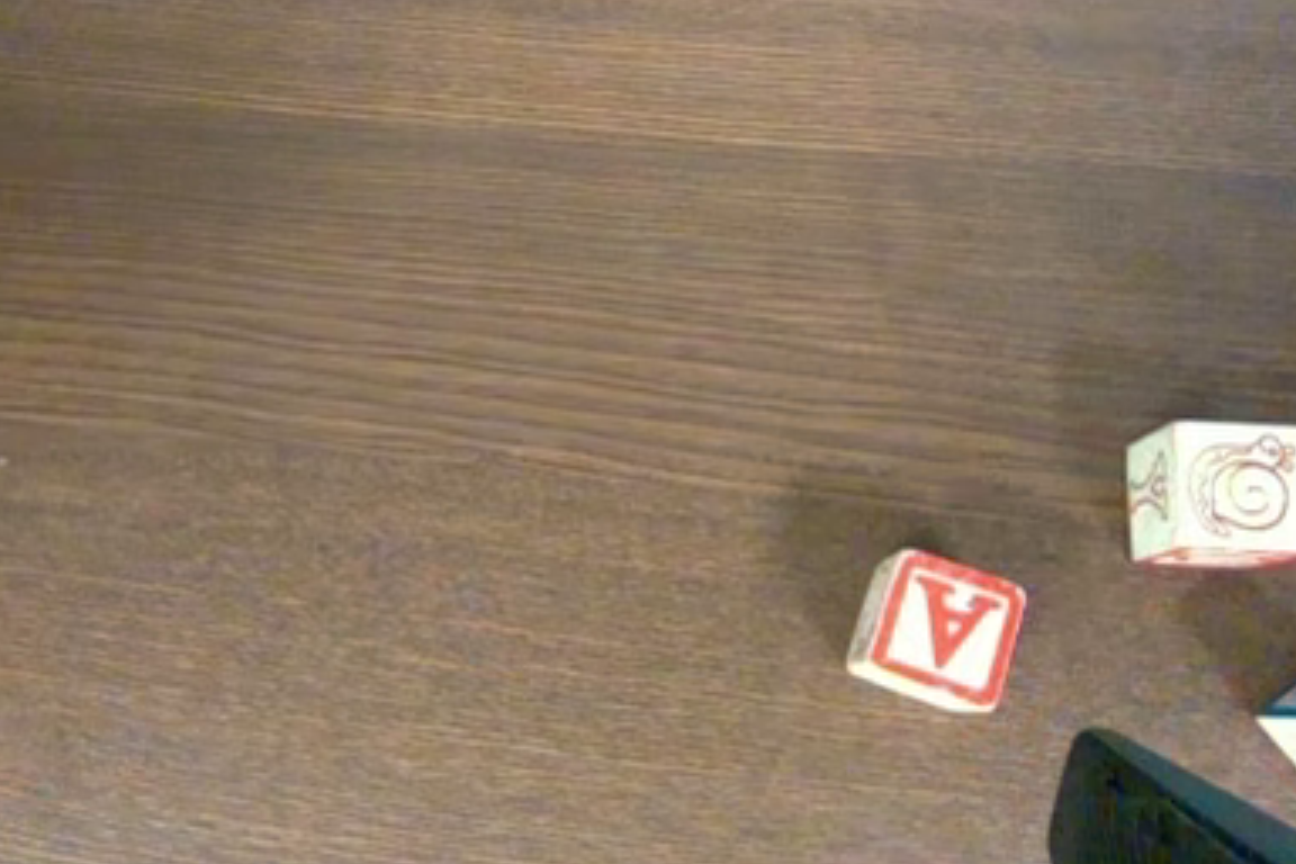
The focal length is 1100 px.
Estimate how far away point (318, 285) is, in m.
0.334
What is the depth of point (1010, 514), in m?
0.293
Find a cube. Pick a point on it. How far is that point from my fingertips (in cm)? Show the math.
Where the fingertips would meet: pixel (512, 800), depth ≈ 9.5 cm
Cube: pixel (939, 632), depth ≈ 25.6 cm
Forward = object depth − fingertip depth = 25.6 − 9.5 = 16.1 cm
Right of the fingertips ≈ 9.8 cm
Down from the fingertips ≈ 1.8 cm
Straight-line distance = √(forward² + right² + down²) = √(16.1² + 9.8² + 1.8²) = 18.9 cm
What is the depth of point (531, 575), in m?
0.302
